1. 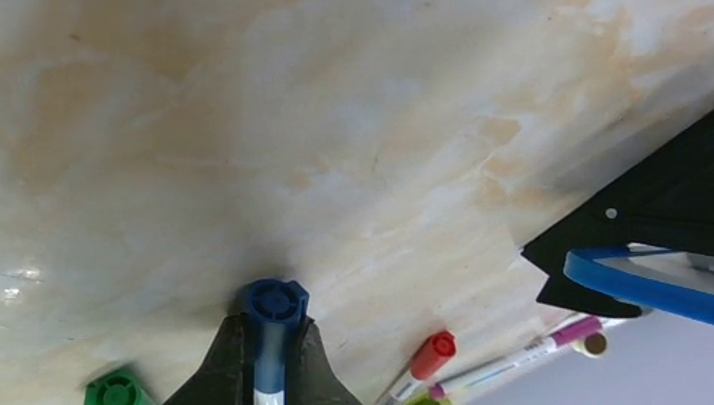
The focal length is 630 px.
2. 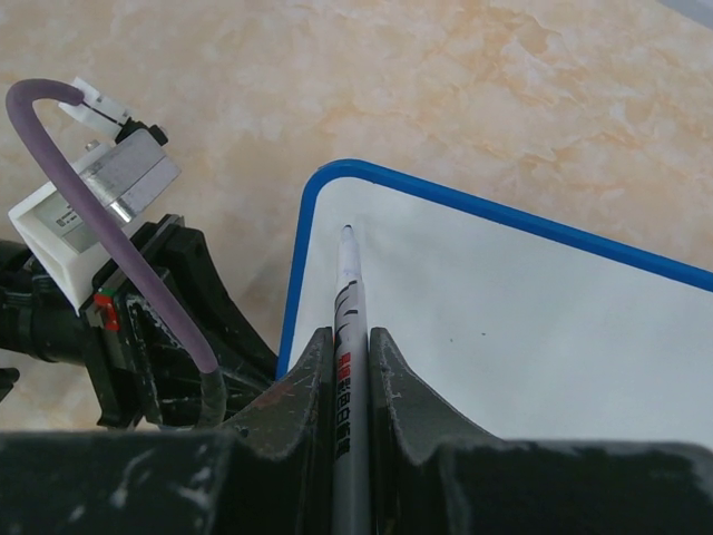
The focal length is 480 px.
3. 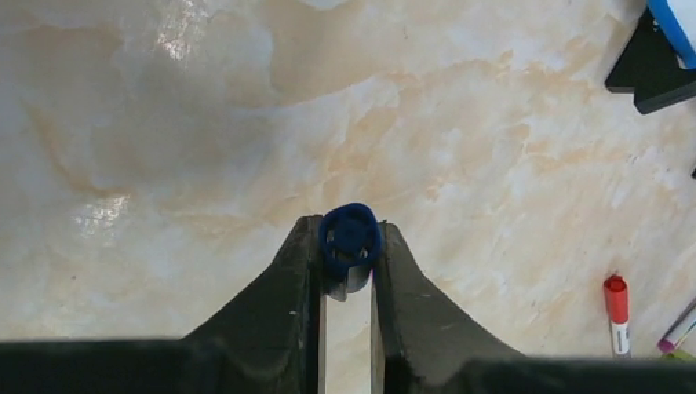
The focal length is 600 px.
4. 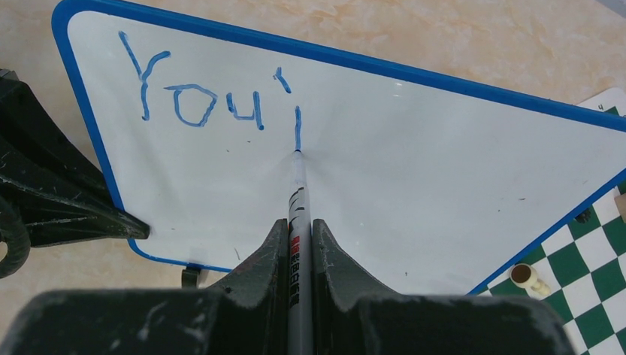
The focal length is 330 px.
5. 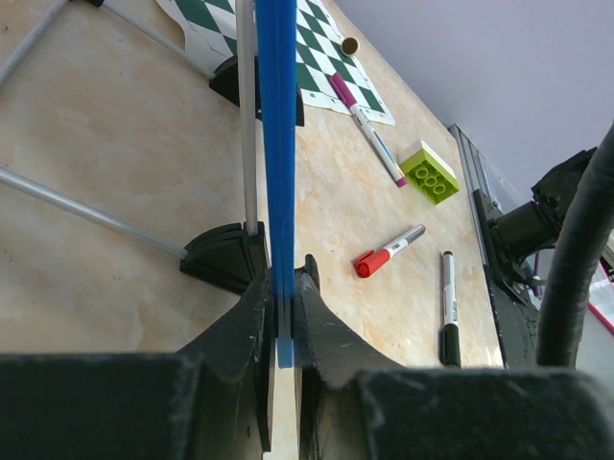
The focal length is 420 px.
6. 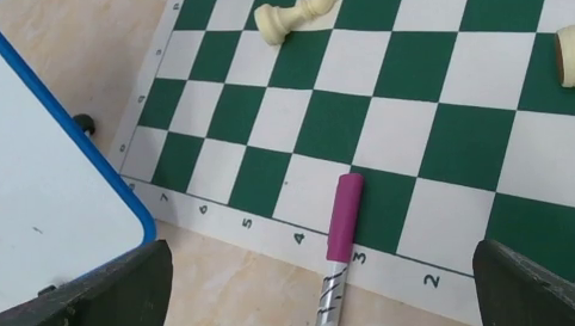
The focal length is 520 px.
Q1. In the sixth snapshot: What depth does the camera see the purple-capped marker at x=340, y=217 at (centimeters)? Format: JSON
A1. {"result_cm": 24.0}

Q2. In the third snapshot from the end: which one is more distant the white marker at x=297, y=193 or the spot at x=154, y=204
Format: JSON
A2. {"result": "spot at x=154, y=204"}

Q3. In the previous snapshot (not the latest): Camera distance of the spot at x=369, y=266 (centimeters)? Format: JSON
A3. {"result_cm": 29.5}

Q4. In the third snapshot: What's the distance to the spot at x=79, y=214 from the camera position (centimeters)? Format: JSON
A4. {"result_cm": 13.9}

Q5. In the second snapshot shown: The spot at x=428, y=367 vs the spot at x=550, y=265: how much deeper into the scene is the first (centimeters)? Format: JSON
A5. {"result_cm": 4.0}

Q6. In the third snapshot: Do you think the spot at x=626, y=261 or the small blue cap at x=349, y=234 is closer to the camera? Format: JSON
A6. {"result": "small blue cap at x=349, y=234"}

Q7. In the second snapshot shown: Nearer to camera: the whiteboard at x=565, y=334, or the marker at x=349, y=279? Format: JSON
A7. {"result": "marker"}

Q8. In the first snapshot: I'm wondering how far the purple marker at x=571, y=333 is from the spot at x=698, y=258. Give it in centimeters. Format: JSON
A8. {"result_cm": 29.9}

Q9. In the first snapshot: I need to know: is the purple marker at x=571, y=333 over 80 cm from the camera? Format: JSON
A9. {"result": false}

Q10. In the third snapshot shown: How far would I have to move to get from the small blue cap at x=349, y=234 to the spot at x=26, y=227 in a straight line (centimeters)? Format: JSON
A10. {"result_cm": 7.3}

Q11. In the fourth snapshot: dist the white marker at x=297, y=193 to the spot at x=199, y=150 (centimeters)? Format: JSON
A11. {"result_cm": 6.9}

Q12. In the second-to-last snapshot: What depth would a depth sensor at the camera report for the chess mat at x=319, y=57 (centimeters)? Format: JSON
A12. {"result_cm": 46.7}

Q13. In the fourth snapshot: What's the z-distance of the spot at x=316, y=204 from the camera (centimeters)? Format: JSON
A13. {"result_cm": 21.0}

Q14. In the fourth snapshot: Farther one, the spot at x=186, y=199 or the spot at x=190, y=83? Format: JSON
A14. {"result": "spot at x=186, y=199"}

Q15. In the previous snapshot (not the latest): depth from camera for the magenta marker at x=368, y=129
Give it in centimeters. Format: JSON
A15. {"result_cm": 44.2}

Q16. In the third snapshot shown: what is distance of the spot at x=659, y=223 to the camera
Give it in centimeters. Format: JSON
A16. {"result_cm": 36.0}

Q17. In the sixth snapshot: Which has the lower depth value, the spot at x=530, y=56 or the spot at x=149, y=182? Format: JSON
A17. {"result": "spot at x=530, y=56"}

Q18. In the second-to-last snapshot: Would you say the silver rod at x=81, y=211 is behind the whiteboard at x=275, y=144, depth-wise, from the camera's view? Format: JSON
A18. {"result": true}

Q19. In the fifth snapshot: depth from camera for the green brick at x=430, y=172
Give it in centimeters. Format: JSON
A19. {"result_cm": 46.5}

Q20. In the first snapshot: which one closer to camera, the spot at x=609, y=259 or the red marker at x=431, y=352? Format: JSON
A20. {"result": "spot at x=609, y=259"}

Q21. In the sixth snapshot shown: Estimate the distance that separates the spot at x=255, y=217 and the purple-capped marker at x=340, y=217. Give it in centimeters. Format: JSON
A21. {"result_cm": 6.1}

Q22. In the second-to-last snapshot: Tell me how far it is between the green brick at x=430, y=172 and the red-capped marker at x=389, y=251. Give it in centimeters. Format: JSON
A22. {"result_cm": 17.4}

